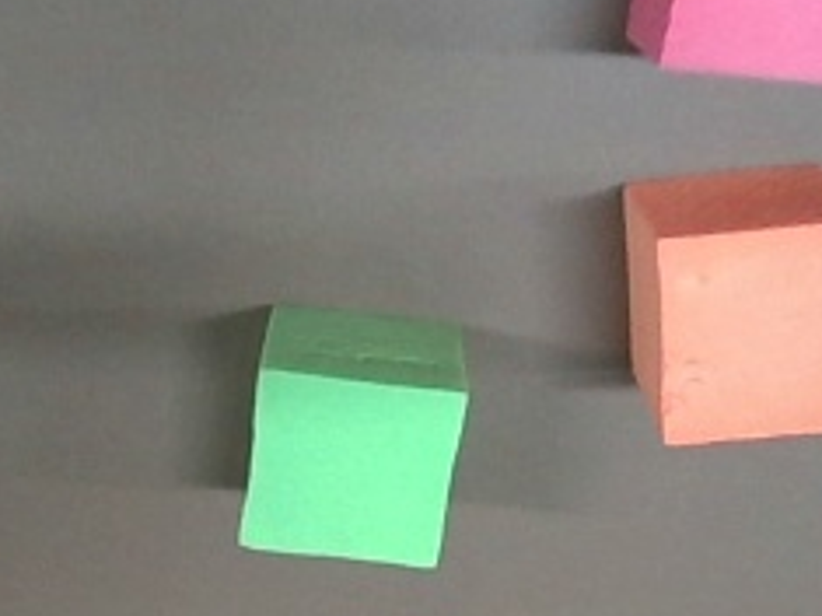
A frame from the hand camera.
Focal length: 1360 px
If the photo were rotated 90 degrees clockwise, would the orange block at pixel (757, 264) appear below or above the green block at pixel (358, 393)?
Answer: below
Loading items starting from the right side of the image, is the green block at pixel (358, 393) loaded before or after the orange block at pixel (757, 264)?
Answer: after
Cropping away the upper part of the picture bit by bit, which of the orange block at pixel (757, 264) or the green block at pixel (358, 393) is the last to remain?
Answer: the green block
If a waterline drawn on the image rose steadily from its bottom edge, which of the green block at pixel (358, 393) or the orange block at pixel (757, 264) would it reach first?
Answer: the green block
